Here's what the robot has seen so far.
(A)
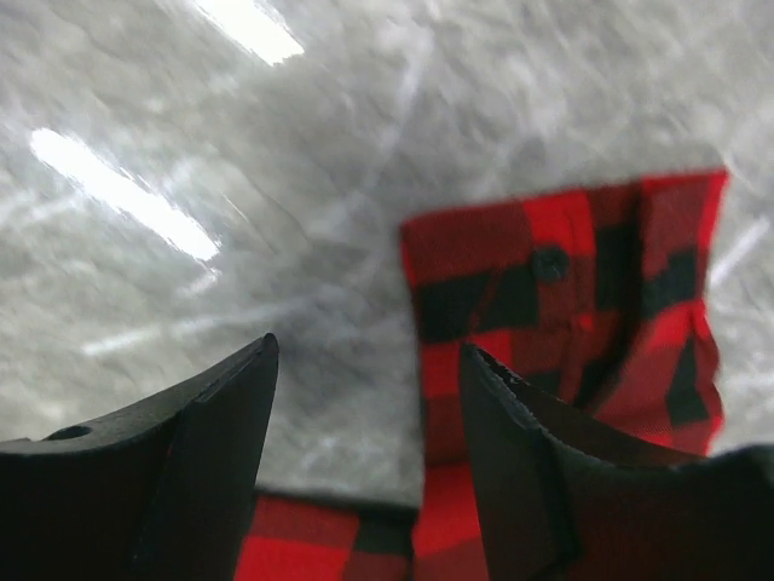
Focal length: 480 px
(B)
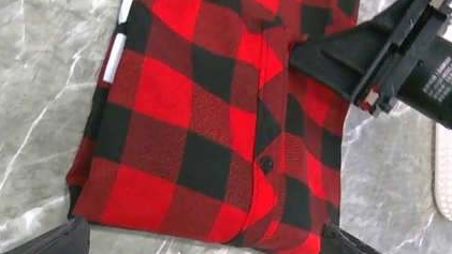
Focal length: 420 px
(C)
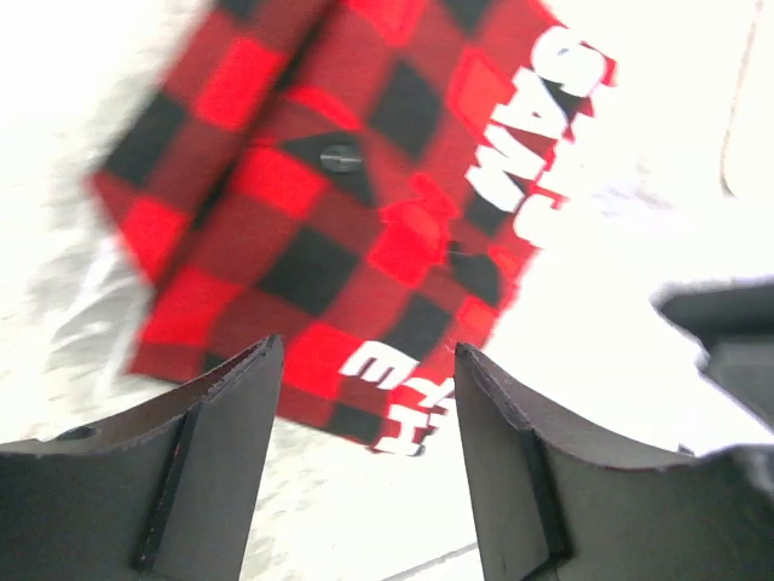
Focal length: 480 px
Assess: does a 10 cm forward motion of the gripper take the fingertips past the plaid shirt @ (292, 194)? yes
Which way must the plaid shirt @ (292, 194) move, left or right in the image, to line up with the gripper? right
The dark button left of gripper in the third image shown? yes
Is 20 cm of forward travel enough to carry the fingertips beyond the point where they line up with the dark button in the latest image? yes
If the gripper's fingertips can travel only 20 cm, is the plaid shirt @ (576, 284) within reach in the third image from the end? yes
